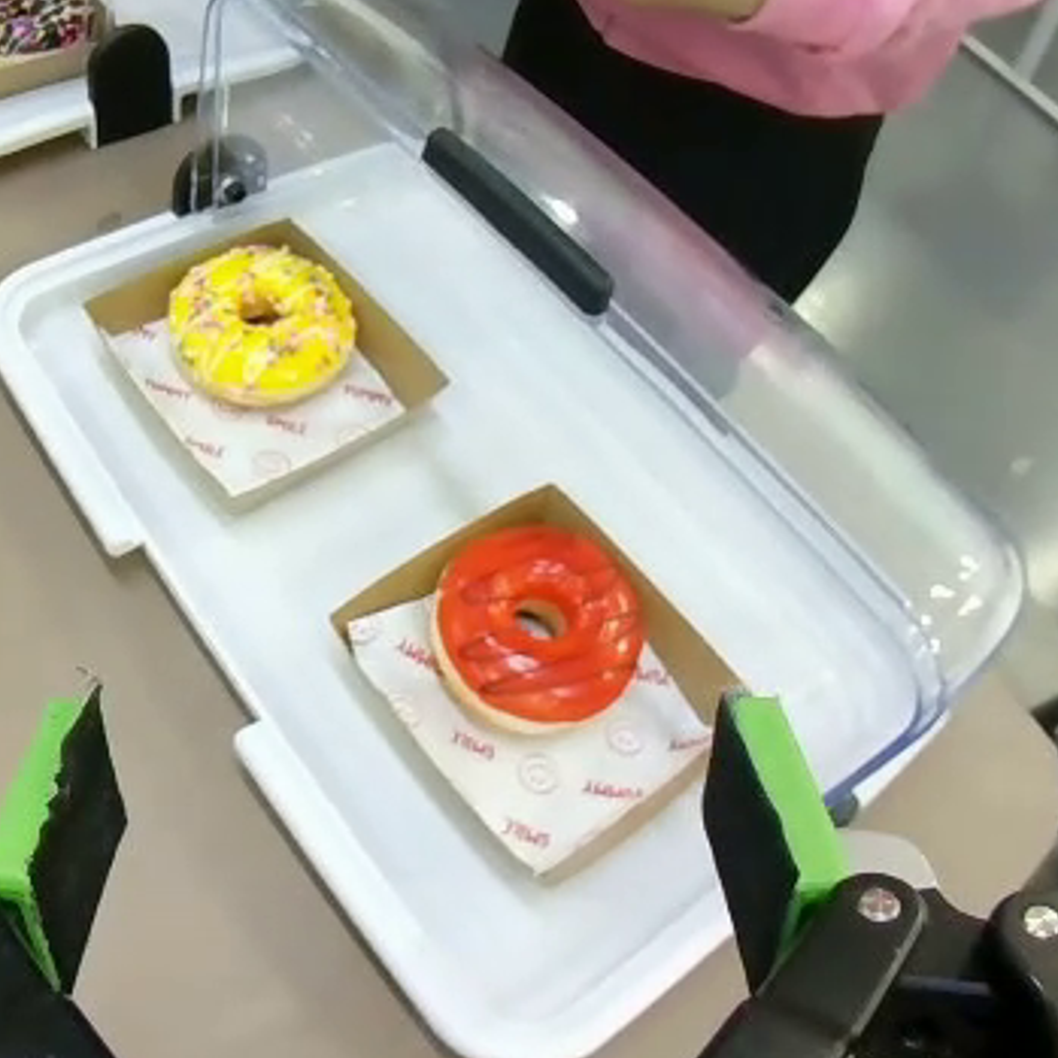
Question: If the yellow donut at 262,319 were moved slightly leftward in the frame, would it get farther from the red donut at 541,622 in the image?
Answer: yes

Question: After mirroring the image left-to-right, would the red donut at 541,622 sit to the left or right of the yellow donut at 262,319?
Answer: left

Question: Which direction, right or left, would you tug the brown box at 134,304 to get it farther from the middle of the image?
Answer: left

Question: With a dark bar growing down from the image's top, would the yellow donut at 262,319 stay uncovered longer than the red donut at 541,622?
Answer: no

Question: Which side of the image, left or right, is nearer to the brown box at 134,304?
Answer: left

